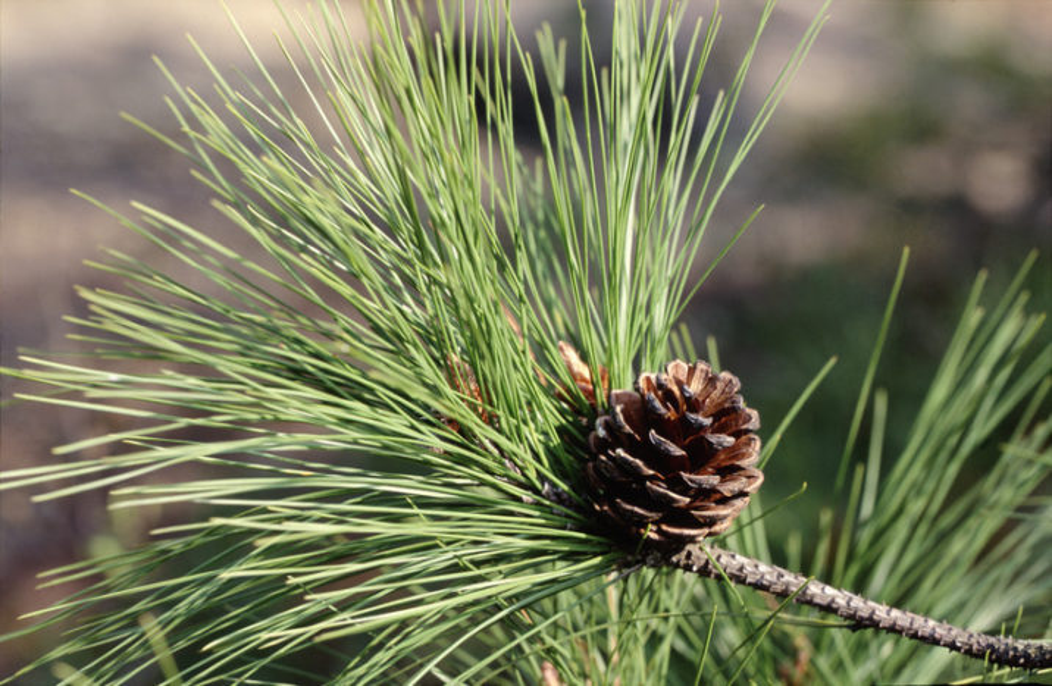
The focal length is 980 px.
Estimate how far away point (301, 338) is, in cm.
31.3
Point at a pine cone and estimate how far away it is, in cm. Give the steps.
Location: (675, 456)
Opposite edges: (623, 536), (728, 373)
Size in the image = √((728 - 623)² + (536 - 373)²) = 194 px
True size ≈ 6.3 cm
Distance from the camera = focal length × true size / size in the image = 980 × 6.3 / 194 = 31.8 cm
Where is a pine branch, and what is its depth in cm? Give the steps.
Location: (855, 605)
Opposite edges: (650, 555), (1049, 664)
Size in the image = √((1049 - 650)² + (664 - 555)²) = 414 px
True size ≈ 13.5 cm
Distance from the camera = focal length × true size / size in the image = 980 × 13.5 / 414 = 32.0 cm
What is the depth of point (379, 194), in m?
0.325
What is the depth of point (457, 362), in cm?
32.4
